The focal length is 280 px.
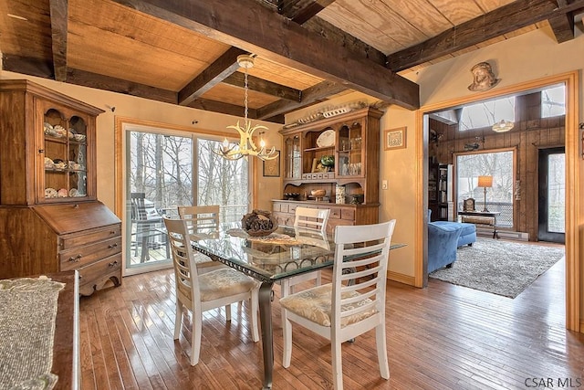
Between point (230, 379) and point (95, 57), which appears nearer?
point (230, 379)

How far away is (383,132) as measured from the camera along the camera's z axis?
384cm

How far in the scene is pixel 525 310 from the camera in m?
2.77

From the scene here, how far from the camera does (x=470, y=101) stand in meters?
3.00

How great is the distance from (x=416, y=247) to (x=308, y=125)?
239 cm

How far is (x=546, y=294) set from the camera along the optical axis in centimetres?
318

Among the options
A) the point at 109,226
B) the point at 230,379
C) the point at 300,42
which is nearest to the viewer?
the point at 230,379

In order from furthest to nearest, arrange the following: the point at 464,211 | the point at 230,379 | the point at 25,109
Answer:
the point at 464,211
the point at 25,109
the point at 230,379

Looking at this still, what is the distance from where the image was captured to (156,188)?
4117 millimetres

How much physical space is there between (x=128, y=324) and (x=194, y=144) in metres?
2.70

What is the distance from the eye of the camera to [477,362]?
196cm

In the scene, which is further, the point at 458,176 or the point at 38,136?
the point at 458,176

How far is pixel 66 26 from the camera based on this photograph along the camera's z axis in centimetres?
210

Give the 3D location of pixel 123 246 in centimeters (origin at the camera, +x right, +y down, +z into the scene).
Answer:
(-223, 68, 378)

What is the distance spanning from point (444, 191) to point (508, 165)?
1551 millimetres

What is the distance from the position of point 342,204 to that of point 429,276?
154 centimetres

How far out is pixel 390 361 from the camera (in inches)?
78.3

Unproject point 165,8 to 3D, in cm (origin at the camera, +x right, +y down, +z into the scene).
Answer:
(-69, -102, 157)

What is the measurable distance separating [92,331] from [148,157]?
2.42m

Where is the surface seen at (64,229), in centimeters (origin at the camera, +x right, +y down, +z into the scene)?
(-214, 33, 268)

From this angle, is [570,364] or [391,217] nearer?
[570,364]

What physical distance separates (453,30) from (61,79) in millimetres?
4051

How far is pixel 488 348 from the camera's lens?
2.12m
